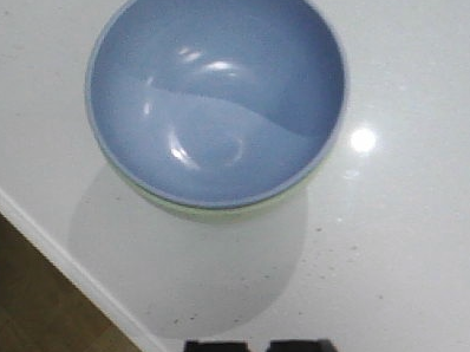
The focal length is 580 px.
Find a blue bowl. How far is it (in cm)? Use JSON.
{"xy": [216, 73], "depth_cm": 35.1}
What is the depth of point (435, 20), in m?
0.409
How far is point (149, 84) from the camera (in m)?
0.336
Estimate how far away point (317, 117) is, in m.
0.320
